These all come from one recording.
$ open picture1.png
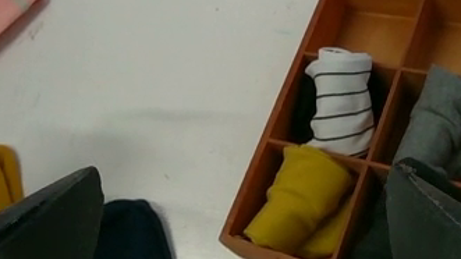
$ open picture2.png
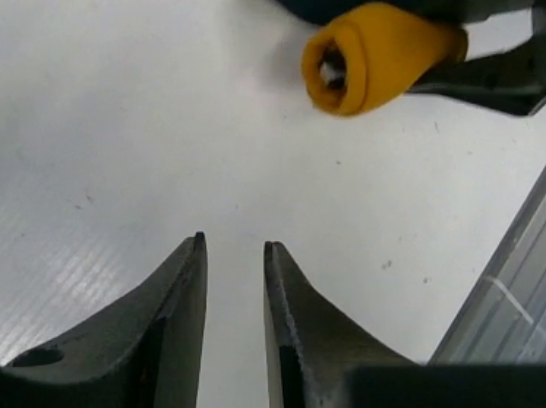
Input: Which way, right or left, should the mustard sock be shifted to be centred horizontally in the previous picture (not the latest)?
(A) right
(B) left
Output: (B) left
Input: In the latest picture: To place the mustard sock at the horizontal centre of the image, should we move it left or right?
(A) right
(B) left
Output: (B) left
